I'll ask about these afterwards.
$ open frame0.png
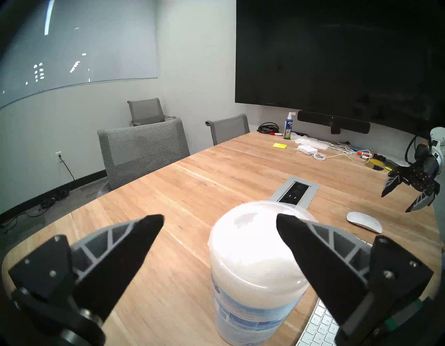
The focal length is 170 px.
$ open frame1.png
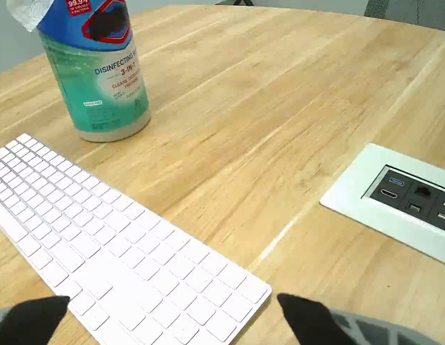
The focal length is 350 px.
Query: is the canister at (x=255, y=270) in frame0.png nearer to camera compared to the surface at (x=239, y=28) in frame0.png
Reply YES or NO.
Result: YES.
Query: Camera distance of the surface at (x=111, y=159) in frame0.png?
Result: Roughly 79 cm.
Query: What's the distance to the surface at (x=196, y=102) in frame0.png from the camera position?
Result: Roughly 192 cm.
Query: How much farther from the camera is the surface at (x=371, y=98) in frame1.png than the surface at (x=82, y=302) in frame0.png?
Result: 44 cm.
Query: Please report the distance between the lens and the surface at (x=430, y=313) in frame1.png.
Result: Roughly 24 cm.
